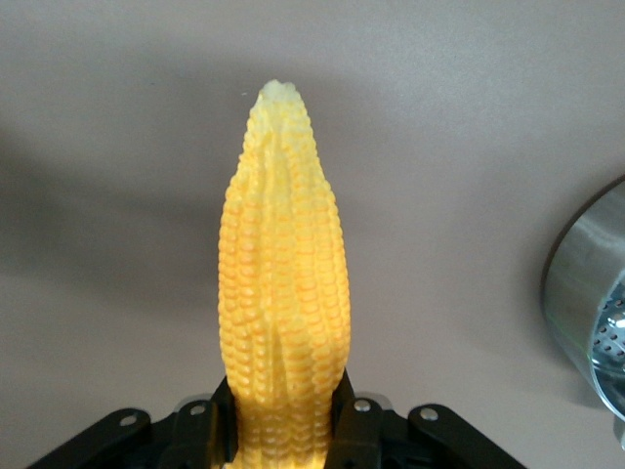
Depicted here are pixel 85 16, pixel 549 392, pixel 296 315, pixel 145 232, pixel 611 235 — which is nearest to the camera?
pixel 296 315

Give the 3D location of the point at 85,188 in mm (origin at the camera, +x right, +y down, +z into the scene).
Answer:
(-222, -46, 362)

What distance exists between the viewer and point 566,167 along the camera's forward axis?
0.311m

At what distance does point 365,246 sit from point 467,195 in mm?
100

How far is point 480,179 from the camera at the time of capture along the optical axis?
1.056 feet

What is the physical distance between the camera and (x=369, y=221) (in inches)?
13.63

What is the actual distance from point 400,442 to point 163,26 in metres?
0.333

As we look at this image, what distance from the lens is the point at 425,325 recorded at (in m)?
0.383

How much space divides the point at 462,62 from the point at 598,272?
189 mm

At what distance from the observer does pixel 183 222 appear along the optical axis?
1.199 ft

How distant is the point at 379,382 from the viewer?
1.366 ft

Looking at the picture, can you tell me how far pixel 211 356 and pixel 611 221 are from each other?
40.0 centimetres

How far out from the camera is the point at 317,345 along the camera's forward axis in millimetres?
117

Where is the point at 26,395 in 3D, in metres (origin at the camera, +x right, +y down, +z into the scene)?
(-0.369, 0.204, 0.480)

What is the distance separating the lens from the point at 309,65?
30.2 cm

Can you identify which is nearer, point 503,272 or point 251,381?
point 251,381

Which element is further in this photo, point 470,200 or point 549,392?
point 549,392

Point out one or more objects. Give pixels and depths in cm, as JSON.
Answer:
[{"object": "corn", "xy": [283, 283], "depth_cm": 11.4}]
